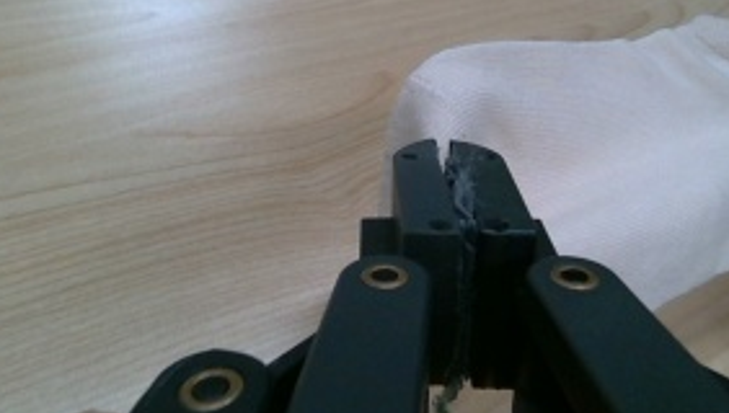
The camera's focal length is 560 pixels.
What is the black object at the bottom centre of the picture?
It is a robotic gripper with two jaws.
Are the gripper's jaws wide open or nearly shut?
The gripper's jaws are nearly shut.
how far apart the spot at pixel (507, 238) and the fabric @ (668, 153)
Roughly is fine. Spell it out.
Ten centimetres.
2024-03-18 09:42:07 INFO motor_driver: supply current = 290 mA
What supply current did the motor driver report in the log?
The motor driver reported a supply current of 290 mA.
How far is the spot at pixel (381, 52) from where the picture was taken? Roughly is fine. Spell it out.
Twenty-three centimetres.
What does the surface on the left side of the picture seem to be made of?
Light wood or wood-look laminate
